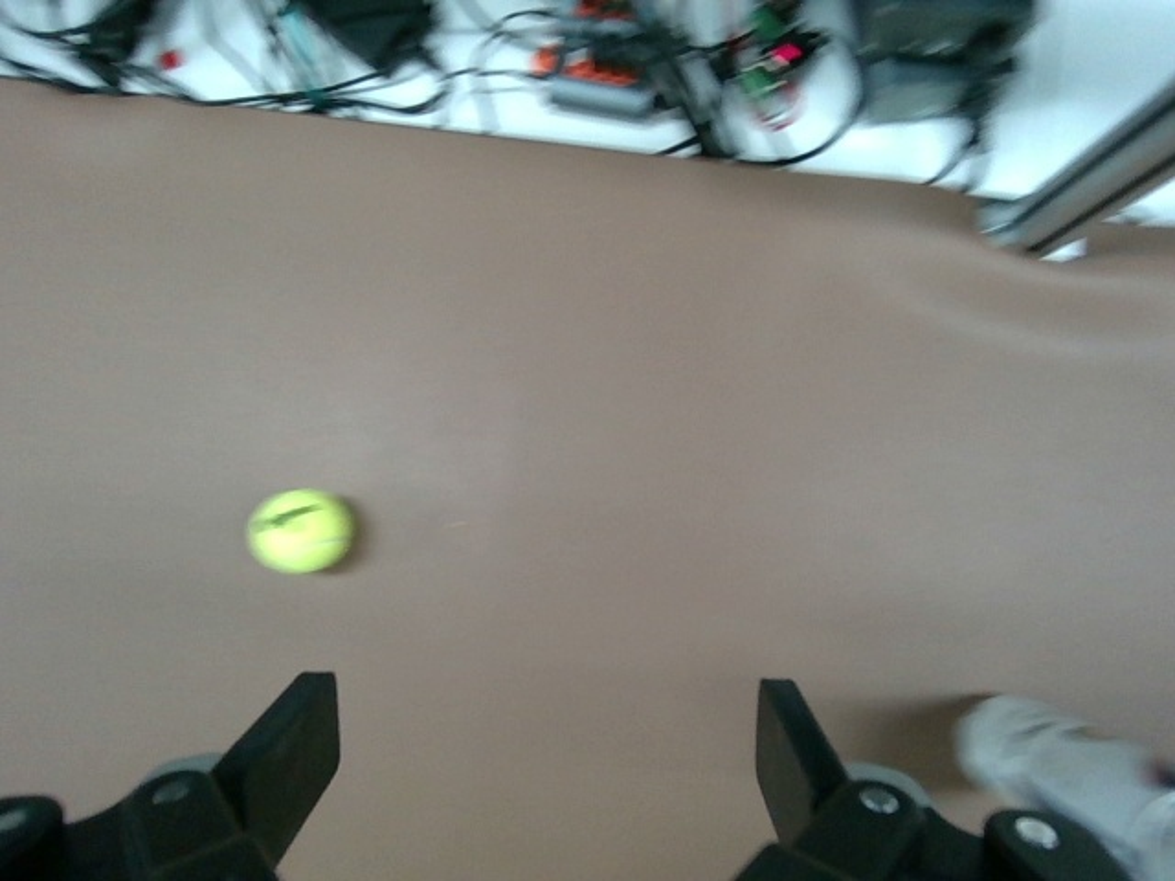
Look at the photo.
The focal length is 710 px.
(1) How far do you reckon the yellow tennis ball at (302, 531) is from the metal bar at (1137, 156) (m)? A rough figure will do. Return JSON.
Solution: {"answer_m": 0.63}
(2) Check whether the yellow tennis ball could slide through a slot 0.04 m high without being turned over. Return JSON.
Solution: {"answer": false}
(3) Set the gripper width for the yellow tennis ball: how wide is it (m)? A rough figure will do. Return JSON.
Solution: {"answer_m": 0.08}
